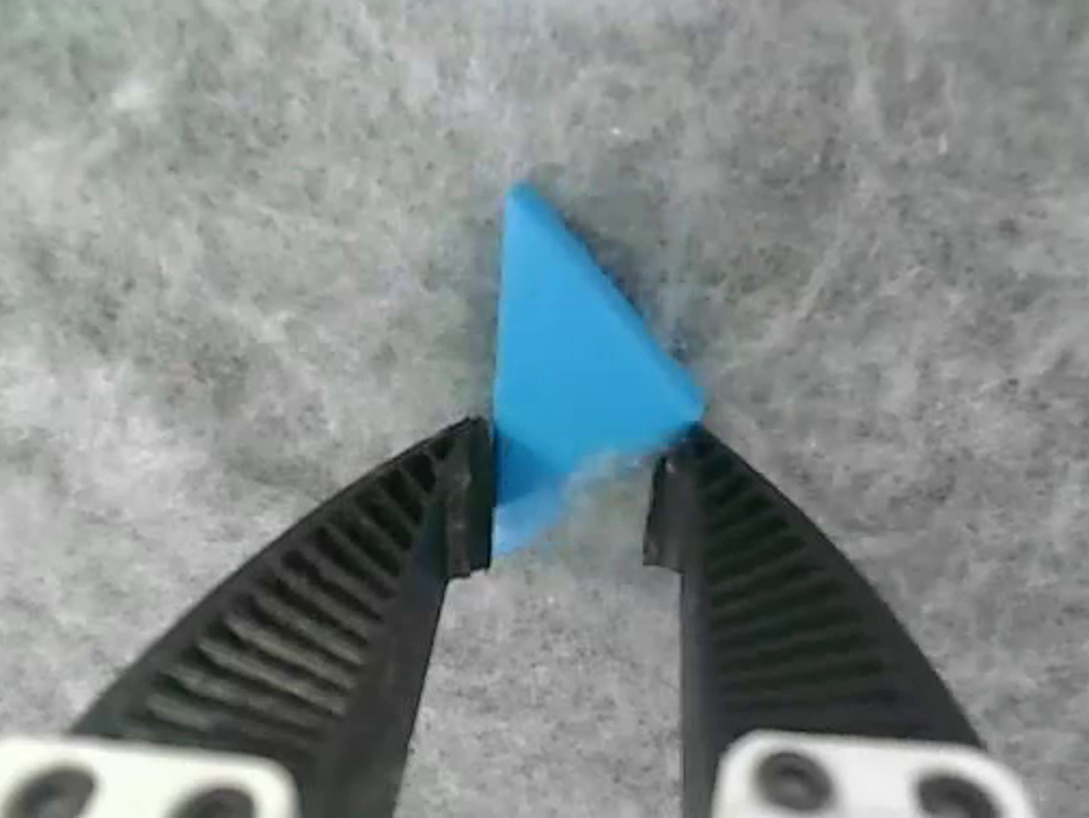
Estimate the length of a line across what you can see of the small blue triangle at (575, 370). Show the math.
Actual size ~ 2.3 cm
Edge pixels: (494, 370), (686, 370)
Apparent size = 686 - 494 = 192 px
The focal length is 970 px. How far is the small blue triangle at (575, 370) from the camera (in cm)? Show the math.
Depth = focal length * actual size / apparent size = 970 * 2.3 / 192 = 11.6 cm
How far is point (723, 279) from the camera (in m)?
0.118
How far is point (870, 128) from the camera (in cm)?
11.3
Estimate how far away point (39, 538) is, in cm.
12.9
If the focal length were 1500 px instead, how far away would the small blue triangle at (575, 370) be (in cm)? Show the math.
Depth = focal length * actual size / apparent size = 1500 * 2.3 / 192 = 18.0 cm
